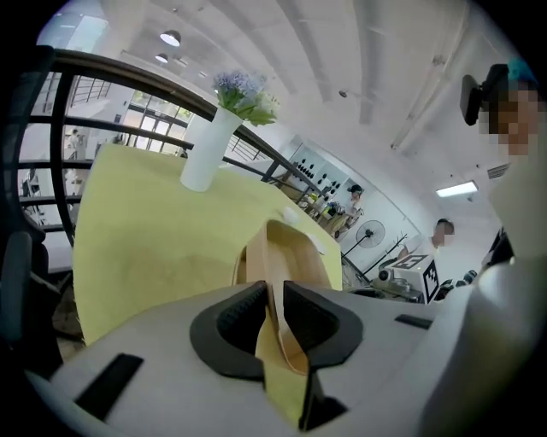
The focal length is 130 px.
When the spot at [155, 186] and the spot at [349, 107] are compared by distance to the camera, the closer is the spot at [155, 186].
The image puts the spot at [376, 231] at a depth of 273 cm.
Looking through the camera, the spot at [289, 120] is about 402 cm away.
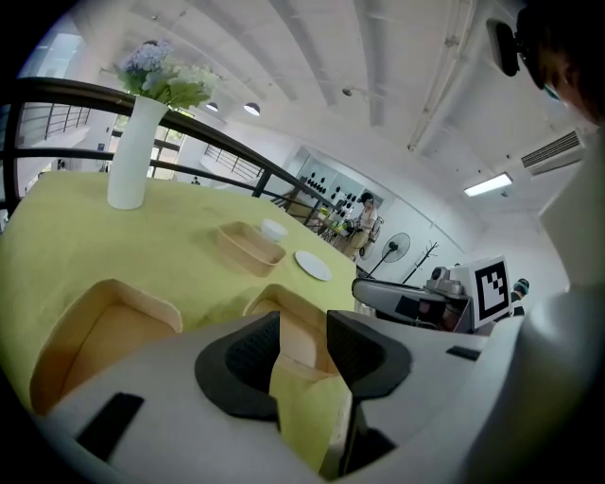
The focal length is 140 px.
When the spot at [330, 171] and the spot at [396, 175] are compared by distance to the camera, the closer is the spot at [396, 175].
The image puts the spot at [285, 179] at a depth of 123 cm.
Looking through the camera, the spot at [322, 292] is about 39 cm away.
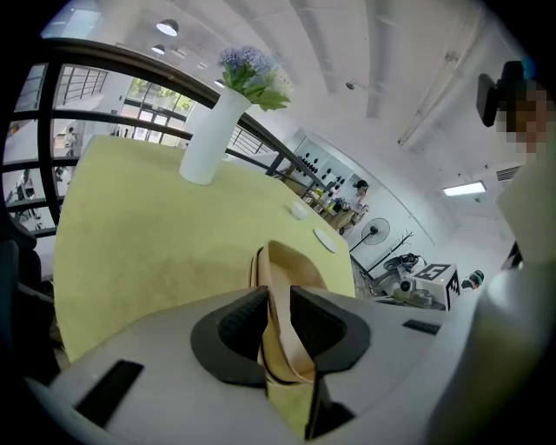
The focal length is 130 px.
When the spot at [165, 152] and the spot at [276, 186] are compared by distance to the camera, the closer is the spot at [165, 152].
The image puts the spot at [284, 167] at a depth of 385 cm.
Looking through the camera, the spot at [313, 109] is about 345 cm away.
